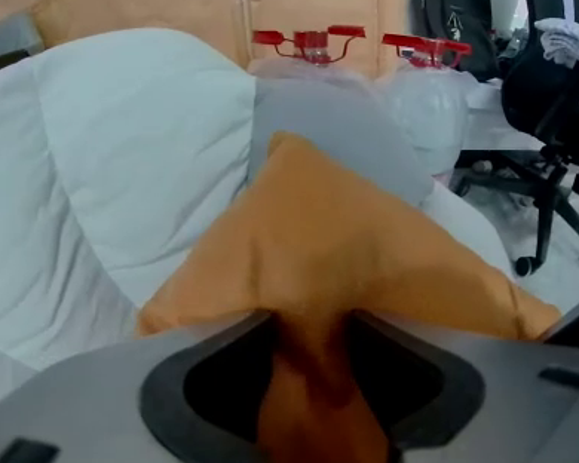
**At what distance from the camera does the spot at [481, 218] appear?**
26cm, roughly.

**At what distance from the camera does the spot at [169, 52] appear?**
17cm, roughly.

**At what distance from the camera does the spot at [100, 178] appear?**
17cm, roughly.

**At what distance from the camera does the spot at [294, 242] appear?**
11cm, roughly.

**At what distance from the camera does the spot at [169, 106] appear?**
18cm, roughly.

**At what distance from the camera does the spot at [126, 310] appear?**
23cm, roughly.

